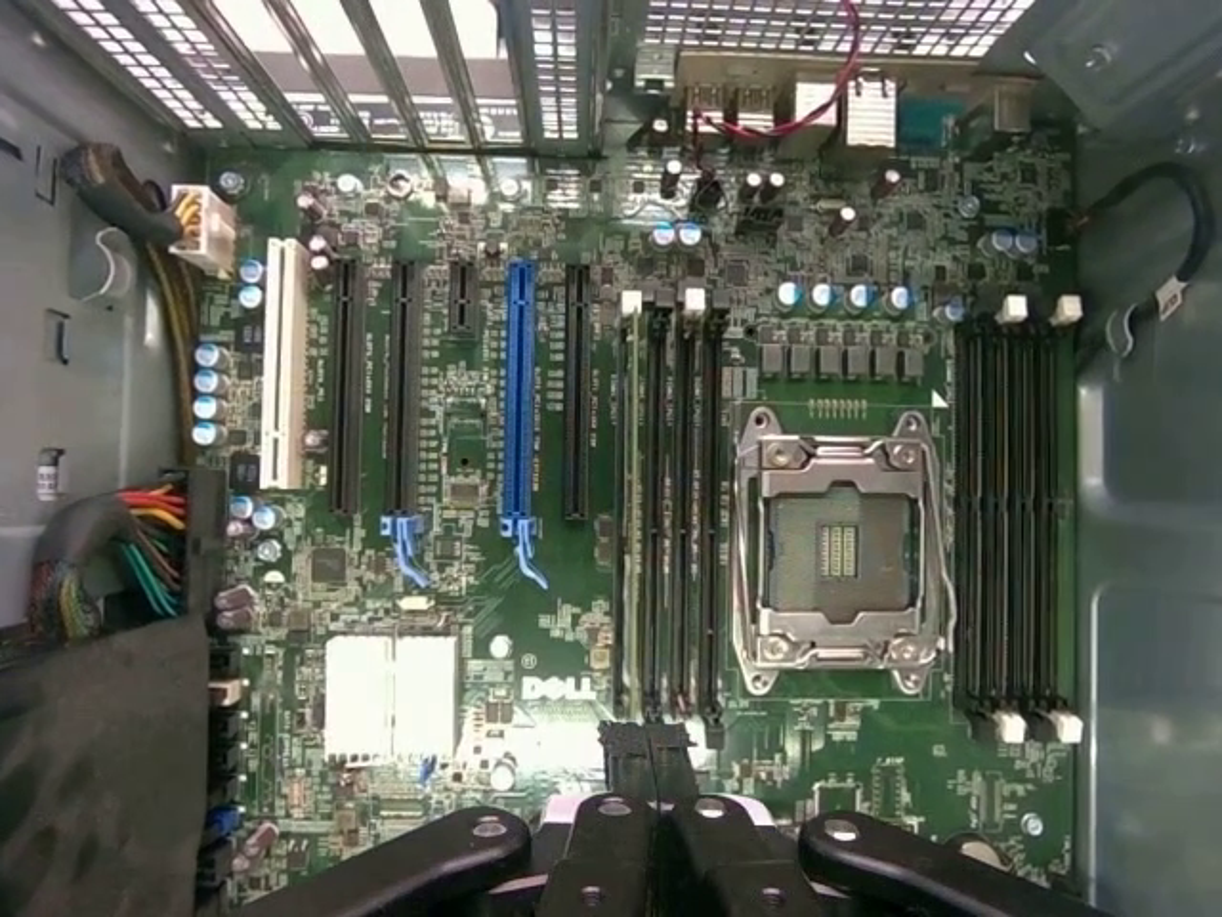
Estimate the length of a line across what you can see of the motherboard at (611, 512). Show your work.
True size: about 30.6 cm
Edges: (229, 521), (1071, 503)
Size in the image = sqrt((1071 - 229)^2 + (521 - 503)^2) = 842 px
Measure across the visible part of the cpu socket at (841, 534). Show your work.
True size: about 8.3 cm
Edges: (840, 437), (843, 668)
Size in the image = sqrt((843 - 840)^2 + (668 - 437)^2) = 231 px
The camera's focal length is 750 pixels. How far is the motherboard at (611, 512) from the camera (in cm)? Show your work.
Depth = focal length * true size / size in the image = 750 * 30.6 / 842 = 27.3 cm
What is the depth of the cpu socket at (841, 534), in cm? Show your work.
Depth = focal length * true size / size in the image = 750 * 8.3 / 231 = 26.9 cm
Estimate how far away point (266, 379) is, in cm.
25.6
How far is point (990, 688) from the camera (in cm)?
27.3
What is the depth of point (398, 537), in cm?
25.6
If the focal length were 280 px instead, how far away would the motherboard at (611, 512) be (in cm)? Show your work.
Depth = focal length * true size / size in the image = 280 * 30.6 / 842 = 10.2 cm
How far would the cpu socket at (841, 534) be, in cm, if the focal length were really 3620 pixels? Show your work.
Depth = focal length * true size / size in the image = 3620 * 8.3 / 231 = 130.1 cm
